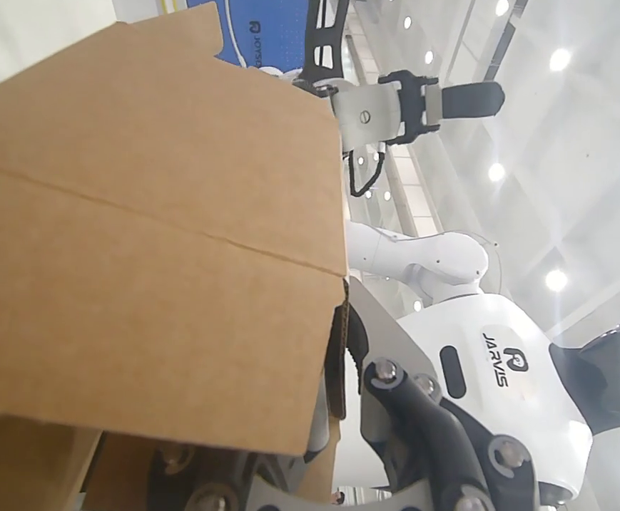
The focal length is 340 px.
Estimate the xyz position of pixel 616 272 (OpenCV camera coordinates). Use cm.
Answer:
(364.0, 18.1, 362.7)

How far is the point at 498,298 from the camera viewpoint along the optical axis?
50.7 centimetres

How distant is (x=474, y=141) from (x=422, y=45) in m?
2.128

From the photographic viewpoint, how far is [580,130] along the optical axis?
4029 mm

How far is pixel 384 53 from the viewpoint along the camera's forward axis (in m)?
6.886

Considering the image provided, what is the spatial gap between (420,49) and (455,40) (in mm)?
840

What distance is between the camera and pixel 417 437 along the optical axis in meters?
0.071

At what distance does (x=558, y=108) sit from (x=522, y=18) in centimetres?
143.5

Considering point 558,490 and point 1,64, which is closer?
point 1,64

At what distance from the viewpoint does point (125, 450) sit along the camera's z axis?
0.284 ft

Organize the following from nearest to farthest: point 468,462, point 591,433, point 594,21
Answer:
point 468,462 → point 591,433 → point 594,21

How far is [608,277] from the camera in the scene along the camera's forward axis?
370.7 centimetres

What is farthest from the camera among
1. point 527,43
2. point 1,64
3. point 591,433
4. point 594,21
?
point 527,43

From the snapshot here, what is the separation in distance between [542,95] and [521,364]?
18.130 feet

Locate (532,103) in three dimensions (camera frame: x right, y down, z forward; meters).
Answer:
(3.121, -2.155, 4.594)

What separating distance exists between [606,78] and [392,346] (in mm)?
5436

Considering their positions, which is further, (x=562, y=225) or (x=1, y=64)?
(x=562, y=225)

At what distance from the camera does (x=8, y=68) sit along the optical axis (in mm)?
301

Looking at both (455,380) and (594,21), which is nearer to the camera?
(455,380)

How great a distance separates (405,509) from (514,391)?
15.78 inches

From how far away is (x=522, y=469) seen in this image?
0.063m

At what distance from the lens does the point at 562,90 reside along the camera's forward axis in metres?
4.201

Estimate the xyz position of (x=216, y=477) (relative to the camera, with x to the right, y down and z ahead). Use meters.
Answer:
(-0.017, 0.041, 0.060)
